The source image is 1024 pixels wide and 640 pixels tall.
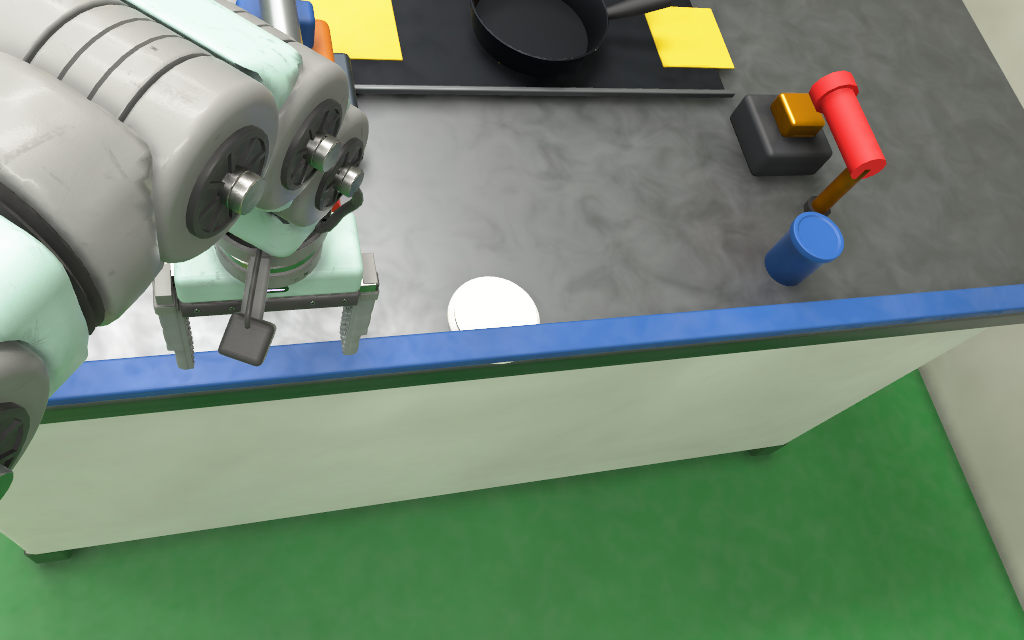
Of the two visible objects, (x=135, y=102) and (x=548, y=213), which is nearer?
(x=135, y=102)

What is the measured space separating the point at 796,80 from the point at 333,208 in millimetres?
807

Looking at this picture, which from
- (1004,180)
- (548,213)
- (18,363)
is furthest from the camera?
(1004,180)

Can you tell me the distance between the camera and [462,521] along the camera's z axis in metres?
1.627

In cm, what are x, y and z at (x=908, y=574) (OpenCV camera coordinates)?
(88.2, 56.6, 182.9)

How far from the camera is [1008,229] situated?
1138mm

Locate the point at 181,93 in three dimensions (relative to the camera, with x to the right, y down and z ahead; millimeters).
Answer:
(-105, -72, 261)

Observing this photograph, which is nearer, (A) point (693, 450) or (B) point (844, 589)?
(A) point (693, 450)

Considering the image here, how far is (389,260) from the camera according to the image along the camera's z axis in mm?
866

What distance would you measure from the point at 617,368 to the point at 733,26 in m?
0.524

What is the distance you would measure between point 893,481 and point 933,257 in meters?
1.028

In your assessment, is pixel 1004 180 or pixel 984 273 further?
pixel 1004 180

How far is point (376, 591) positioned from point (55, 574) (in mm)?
548

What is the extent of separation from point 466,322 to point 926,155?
0.748m

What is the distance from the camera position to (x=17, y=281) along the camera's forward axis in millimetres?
220

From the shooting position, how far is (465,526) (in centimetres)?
162.4

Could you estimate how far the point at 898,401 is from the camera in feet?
6.681

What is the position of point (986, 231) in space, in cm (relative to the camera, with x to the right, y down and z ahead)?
(64.9, -12.1, 112.4)

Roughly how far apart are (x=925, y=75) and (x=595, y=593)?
1.093 meters

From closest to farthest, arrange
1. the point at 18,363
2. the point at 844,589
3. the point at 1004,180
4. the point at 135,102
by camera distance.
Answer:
1. the point at 18,363
2. the point at 135,102
3. the point at 1004,180
4. the point at 844,589

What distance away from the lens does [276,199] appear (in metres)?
0.350

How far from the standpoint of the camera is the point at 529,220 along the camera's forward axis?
93.6 cm

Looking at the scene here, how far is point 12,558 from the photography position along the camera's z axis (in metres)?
1.401
